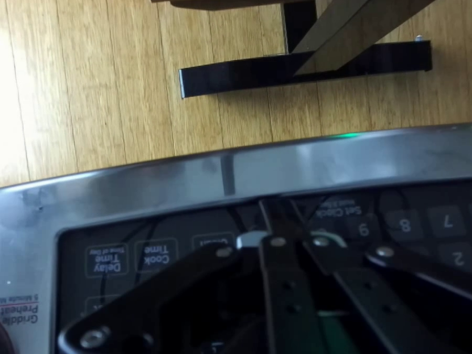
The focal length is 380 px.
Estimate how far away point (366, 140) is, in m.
0.184
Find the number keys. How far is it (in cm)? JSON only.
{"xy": [448, 221], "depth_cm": 17.5}
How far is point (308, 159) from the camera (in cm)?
18.2
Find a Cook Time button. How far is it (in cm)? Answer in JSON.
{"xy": [156, 256], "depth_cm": 17.4}
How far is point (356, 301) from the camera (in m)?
0.091
